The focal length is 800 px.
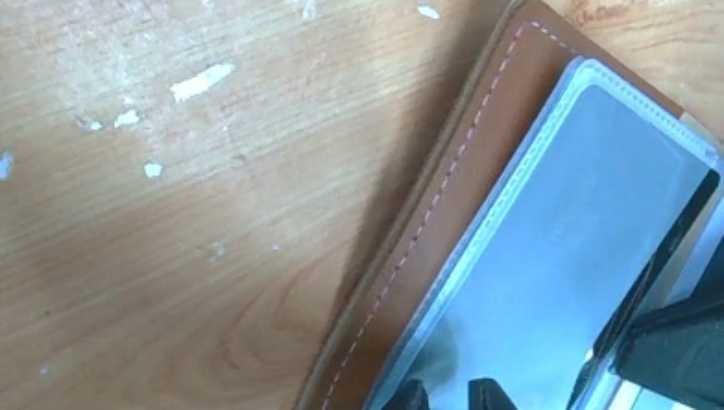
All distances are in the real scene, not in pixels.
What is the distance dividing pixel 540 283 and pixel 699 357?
0.136ft

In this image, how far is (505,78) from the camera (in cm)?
13.1

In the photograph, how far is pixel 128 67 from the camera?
0.105m

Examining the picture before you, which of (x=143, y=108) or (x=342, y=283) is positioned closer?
(x=143, y=108)

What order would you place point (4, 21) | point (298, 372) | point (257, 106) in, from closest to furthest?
point (4, 21), point (257, 106), point (298, 372)

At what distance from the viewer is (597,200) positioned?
0.152 m

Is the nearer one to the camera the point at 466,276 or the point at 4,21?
the point at 4,21

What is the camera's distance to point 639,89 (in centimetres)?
14.9

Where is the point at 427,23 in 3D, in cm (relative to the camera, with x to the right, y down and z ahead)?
(1.1, -2.8, 12.8)

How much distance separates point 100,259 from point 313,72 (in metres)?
0.040

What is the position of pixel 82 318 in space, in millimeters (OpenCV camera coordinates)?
(-38, 16, 112)

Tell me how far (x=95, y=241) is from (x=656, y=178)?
107 mm

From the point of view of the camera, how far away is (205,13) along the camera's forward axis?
108mm

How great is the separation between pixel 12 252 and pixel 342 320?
5.4 centimetres

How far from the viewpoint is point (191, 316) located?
121 mm

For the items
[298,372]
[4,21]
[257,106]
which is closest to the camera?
[4,21]

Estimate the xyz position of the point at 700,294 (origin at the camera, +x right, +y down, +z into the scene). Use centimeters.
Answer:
(8.0, 2.1, 18.1)

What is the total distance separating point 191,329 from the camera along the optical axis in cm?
12.2

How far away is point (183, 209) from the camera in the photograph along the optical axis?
0.115 meters

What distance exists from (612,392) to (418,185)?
0.269 ft

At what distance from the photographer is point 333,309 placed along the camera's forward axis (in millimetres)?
137

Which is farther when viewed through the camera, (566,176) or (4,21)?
(566,176)

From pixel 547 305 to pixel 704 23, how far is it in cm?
7.0
